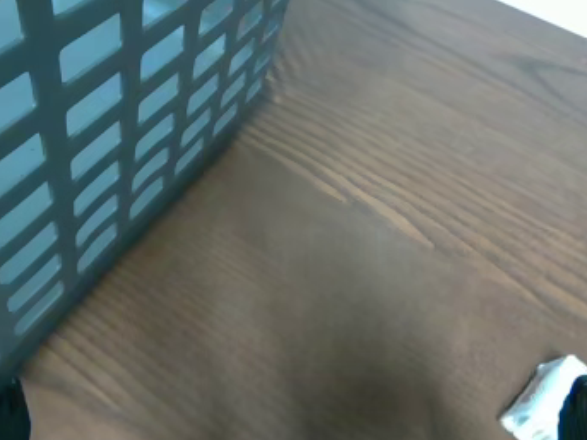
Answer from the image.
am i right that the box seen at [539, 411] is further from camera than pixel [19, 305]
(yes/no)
yes
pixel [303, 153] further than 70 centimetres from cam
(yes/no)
no
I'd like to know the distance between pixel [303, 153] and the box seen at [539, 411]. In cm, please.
about 20.9 centimetres
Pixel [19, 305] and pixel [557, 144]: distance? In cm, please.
about 39.0 centimetres
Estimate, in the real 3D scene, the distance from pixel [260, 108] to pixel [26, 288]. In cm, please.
about 23.0 centimetres
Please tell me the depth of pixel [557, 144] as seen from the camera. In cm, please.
about 43.1 centimetres
